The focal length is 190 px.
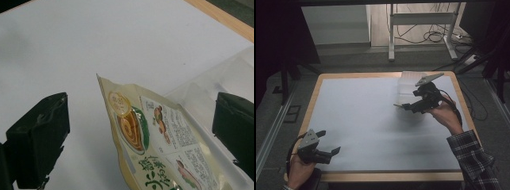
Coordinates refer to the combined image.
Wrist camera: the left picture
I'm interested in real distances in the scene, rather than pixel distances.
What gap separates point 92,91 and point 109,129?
0.071 meters

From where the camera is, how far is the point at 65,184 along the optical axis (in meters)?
0.239

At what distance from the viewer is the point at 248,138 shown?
75 mm

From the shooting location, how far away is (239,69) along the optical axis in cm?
25.9

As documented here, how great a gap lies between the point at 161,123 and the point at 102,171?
4.52 inches

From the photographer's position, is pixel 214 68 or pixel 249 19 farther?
pixel 249 19

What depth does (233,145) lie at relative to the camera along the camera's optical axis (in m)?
0.083

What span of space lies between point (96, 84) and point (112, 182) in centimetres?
15.2

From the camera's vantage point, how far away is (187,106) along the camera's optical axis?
0.268m

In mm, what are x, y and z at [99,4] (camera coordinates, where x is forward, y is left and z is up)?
(418, 62, 203)

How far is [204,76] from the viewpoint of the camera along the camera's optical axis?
256mm

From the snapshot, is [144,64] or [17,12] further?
[17,12]

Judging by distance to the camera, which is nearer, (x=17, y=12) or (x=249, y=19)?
(x=17, y=12)

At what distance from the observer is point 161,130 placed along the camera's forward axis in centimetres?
17.8

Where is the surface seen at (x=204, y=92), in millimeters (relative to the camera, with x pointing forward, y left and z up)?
(224, -92, 3)

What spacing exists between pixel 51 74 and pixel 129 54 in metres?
0.142

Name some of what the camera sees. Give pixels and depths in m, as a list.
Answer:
- snack packet (150, 148): 0.152 m

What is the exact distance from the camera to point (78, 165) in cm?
25.0
